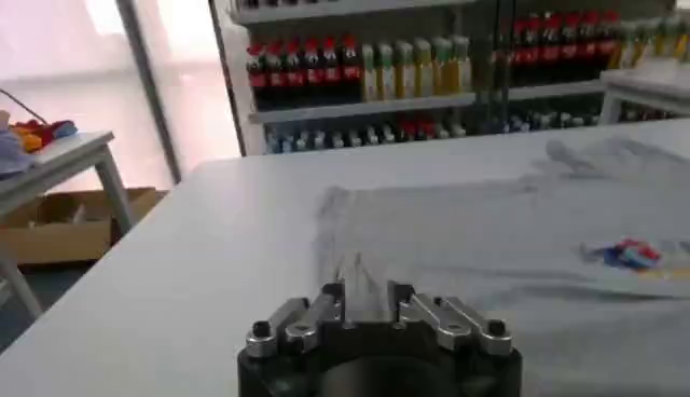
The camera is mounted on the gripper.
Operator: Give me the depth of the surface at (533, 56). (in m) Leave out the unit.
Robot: 1.34
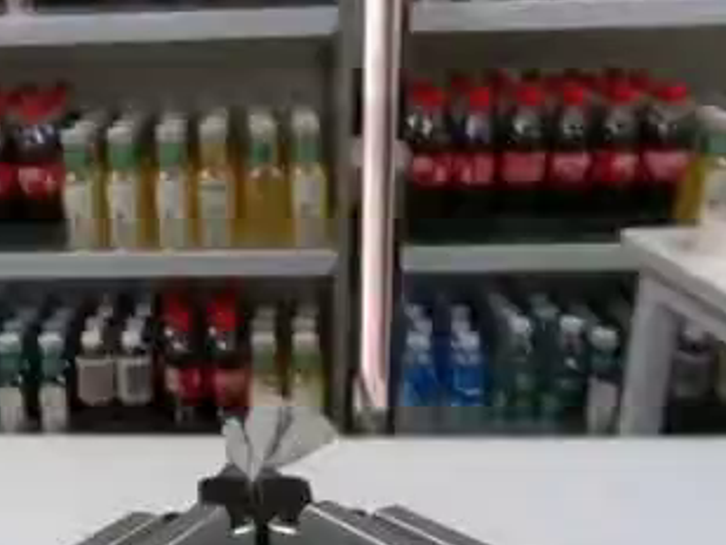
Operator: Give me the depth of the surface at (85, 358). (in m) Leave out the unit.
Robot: 1.24
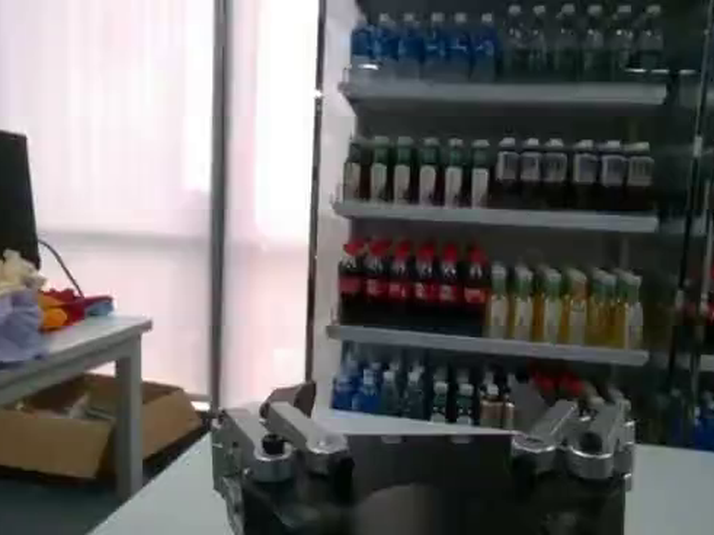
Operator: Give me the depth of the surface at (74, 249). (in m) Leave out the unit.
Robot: 2.30
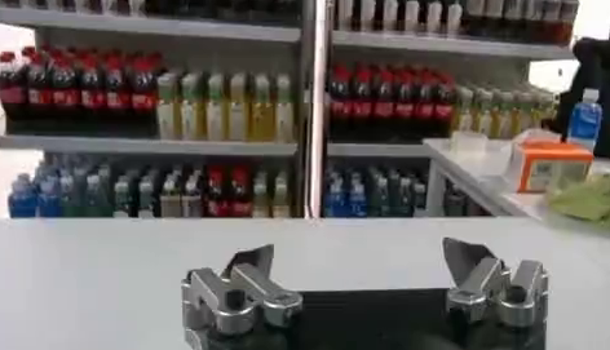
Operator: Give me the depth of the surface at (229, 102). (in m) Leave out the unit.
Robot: 1.37
